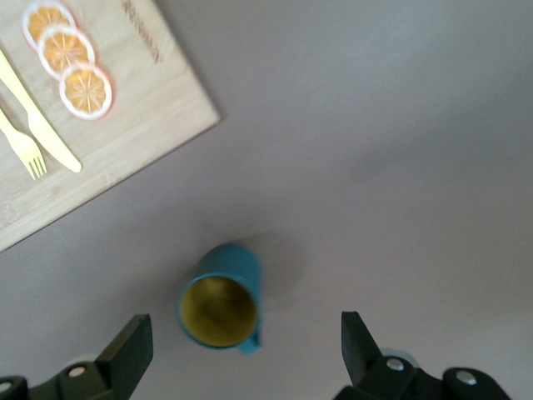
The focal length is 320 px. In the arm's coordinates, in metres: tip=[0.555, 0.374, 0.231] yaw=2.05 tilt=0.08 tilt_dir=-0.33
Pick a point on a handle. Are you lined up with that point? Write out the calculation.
Handle: pixel (28, 104)
Spot straight below the gripper: (268, 218)
Error right in the image ≈ -0.257 m
Error up in the image ≈ 0.134 m
Image right, in the arm's axes = (cos(yaw), sin(yaw)) = (cos(2.05), sin(2.05)) = (-0.461, 0.887)
Image up, in the arm's axes = (-sin(yaw), cos(yaw)) = (-0.887, -0.461)
Move = error right · image right + error up · image up = -0.257 · (-0.461, 0.887) + 0.134 · (-0.887, -0.461) = (0.000, -0.290) m
Target = tip + move = (0.555, 0.374) + (0.000, -0.290) = (0.555, 0.084) m
Length of the move = √(0.000² + (-0.290)²) = 0.290 m
Lined up (within 0.02 m)? 0.290 ≥ 0.02, so no
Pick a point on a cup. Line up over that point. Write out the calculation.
Cup: pixel (219, 304)
Spot straight below the gripper: (268, 218)
Error right in the image ≈ -0.059 m
Error up in the image ≈ -0.100 m
Image right, in the arm's axes = (cos(yaw), sin(yaw)) = (cos(2.05), sin(2.05)) = (-0.461, 0.887)
Image up, in the arm's axes = (-sin(yaw), cos(yaw)) = (-0.887, -0.461)
Move = error right · image right + error up · image up = -0.059 · (-0.461, 0.887) + (-0.100) · (-0.887, -0.461) = (0.116, -0.006) m
Target = tip + move = (0.555, 0.374) + (0.116, -0.006) = (0.671, 0.368) m
Length of the move = √(0.116² + (-0.006)²) = 0.116 m
Lined up before moving (within 0.02 m)? 0.116 ≥ 0.02, so no
